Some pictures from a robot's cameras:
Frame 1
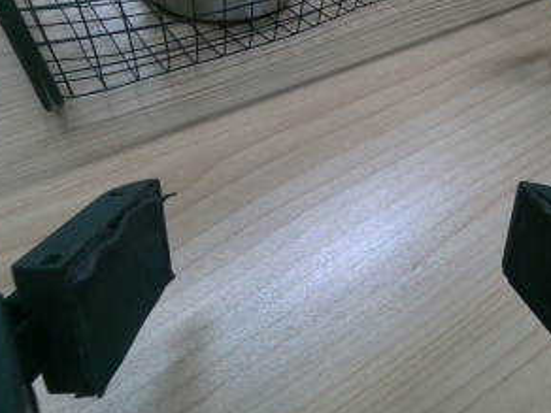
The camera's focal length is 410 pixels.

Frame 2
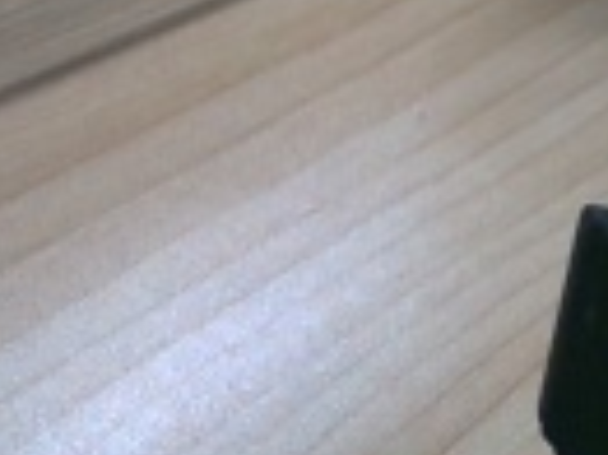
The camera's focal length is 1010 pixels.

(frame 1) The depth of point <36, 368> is sixty-nine millimetres.
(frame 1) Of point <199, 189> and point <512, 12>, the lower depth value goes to point <199, 189>.
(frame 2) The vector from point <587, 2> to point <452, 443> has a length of one hundred twenty millimetres.
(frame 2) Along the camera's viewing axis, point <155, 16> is two hundred six millimetres out.
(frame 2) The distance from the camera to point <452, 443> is one hundred sixty-five millimetres.
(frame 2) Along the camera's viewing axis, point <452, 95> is two hundred fourteen millimetres out.
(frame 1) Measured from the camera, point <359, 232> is one hundred forty-nine millimetres away.
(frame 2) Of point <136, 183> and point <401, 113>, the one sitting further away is point <401, 113>.
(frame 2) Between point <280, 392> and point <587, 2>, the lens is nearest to point <280, 392>.
